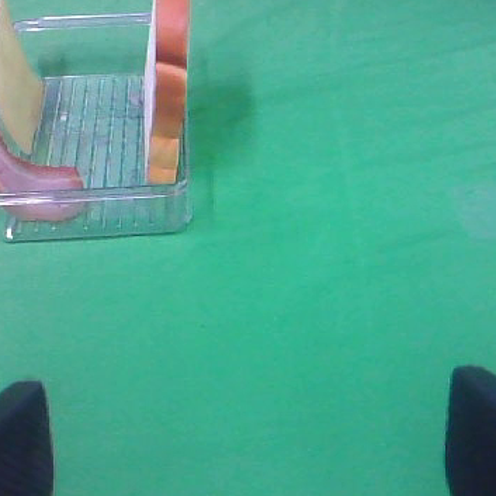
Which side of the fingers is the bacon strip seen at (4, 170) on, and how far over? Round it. Left 6 inches.
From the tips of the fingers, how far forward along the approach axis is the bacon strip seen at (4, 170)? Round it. 14 inches.
